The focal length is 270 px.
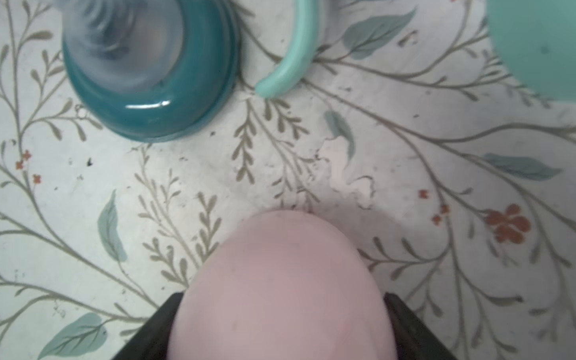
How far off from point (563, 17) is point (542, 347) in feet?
0.36

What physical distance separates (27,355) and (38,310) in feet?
0.06

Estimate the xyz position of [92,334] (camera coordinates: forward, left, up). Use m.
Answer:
(0.119, 0.085, -0.062)

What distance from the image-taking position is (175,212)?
0.12 m

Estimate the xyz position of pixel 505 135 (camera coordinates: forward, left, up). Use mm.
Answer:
(106, -87, 17)

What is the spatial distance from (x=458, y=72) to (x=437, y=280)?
0.08m

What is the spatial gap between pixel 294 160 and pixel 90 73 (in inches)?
3.08

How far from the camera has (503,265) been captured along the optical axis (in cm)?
10.8

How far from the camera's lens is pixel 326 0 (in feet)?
0.35

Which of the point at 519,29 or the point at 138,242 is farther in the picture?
the point at 138,242

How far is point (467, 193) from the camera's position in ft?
0.35

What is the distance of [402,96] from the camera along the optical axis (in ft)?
0.35

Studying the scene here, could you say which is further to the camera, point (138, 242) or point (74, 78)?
point (138, 242)

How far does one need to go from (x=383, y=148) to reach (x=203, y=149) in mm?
75

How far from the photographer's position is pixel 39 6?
11.5 centimetres

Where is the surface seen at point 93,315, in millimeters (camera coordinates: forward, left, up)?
(118, 84, -54)

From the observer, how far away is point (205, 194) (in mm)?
114

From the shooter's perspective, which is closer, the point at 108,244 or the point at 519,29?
the point at 519,29

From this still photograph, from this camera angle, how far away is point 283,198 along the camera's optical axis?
11.2 cm

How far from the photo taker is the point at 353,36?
0.354 ft

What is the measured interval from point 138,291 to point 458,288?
132 mm
